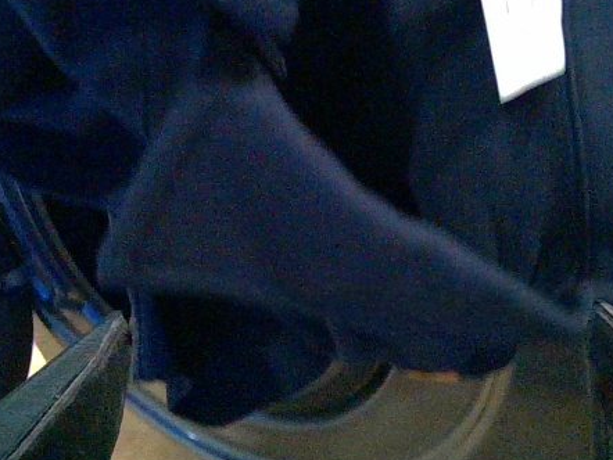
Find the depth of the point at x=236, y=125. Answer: 11.7 centimetres
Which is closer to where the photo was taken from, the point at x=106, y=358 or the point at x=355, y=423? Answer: the point at x=106, y=358
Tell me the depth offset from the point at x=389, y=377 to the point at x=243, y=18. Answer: -27.4 centimetres
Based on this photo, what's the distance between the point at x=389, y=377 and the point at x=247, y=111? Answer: 29.9 centimetres
